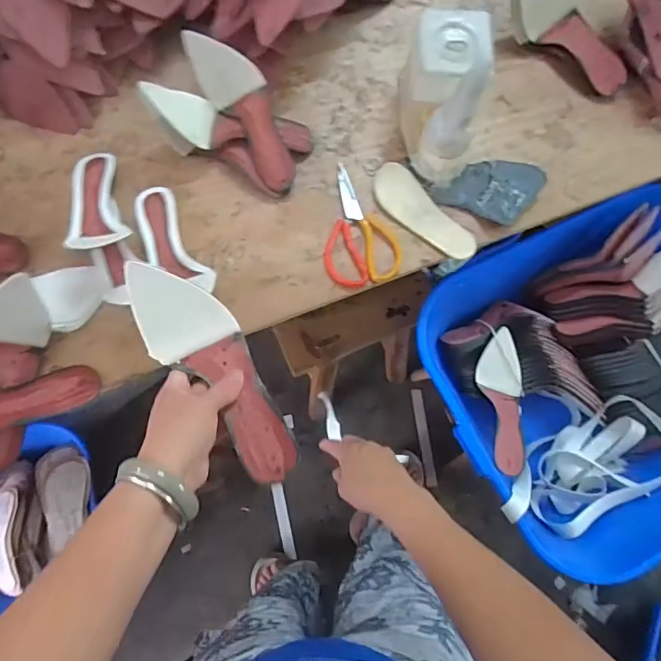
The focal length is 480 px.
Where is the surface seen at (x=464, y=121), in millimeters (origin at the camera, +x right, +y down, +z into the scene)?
(181, -281, 655)

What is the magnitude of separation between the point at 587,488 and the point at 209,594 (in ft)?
3.095

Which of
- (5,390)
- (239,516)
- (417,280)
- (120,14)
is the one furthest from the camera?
(239,516)

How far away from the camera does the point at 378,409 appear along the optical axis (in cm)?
136.9

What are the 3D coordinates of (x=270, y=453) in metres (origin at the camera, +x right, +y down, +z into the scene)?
(-0.057, 0.116, 0.454)

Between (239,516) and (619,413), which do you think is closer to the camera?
(619,413)

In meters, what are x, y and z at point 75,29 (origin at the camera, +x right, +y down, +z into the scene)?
(-0.361, -0.426, 0.689)

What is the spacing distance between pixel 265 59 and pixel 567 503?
0.892 m

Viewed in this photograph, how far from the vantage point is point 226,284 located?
2.248 feet

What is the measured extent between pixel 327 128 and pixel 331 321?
354mm

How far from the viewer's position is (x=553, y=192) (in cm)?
74.9

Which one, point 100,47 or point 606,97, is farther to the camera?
point 606,97

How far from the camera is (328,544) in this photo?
4.119 ft

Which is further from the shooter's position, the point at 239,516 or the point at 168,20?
the point at 239,516

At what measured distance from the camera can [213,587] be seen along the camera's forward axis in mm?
1241

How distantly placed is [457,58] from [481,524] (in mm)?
1082

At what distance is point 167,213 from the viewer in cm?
69.6

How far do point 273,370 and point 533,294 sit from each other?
717mm

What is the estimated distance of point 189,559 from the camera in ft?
4.118

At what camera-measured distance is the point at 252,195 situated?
0.723 metres

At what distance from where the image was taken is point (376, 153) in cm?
75.5

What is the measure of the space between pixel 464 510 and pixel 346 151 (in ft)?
3.214

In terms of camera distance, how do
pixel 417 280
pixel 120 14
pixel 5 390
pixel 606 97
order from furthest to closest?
pixel 417 280 > pixel 606 97 > pixel 120 14 > pixel 5 390
